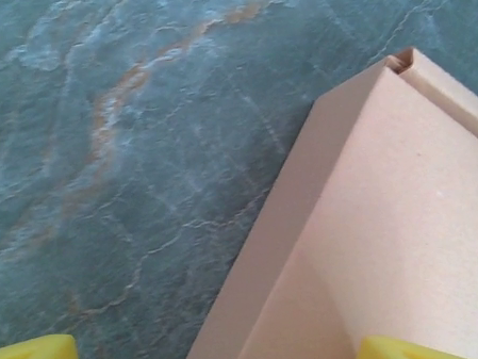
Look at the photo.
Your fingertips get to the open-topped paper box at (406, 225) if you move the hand 4 cm right, 2 cm up and 2 cm forward.
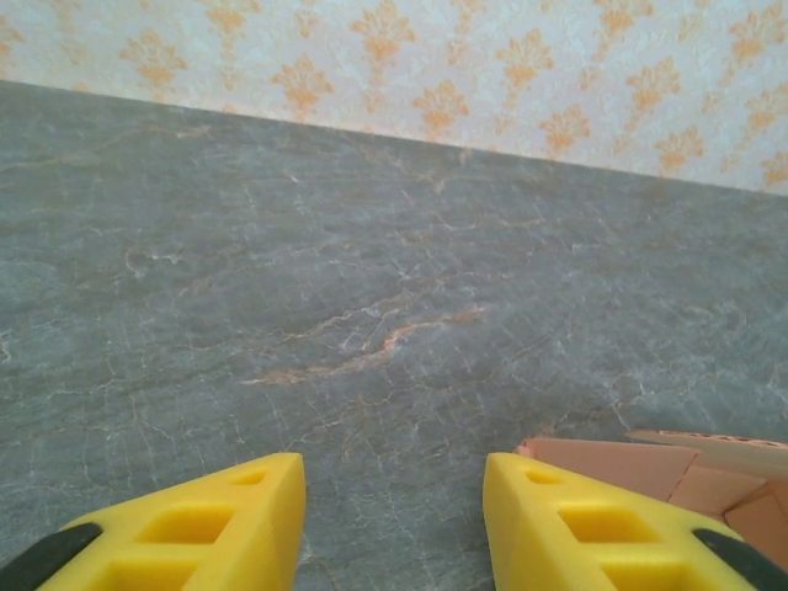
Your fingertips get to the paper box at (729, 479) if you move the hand 18 cm right, 13 cm down and 12 cm forward.
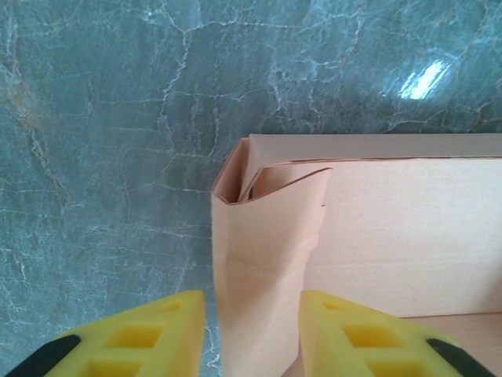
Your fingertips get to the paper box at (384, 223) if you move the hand 6 cm right, 0 cm up and 4 cm forward.
